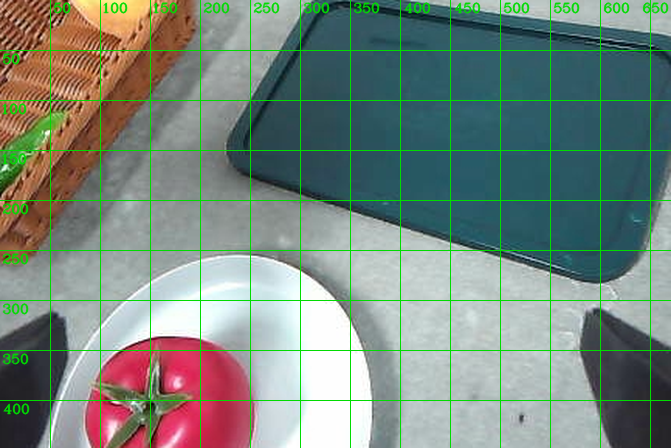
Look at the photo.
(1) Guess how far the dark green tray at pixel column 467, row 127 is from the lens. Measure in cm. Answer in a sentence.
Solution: Relative to the camera, the dark green tray at pixel column 467, row 127 sits at a depth of 43.1 centimetres.
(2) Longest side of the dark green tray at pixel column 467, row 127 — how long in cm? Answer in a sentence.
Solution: A ruler laid along the dark green tray at pixel column 467, row 127 would read about 27.0 centimetres.
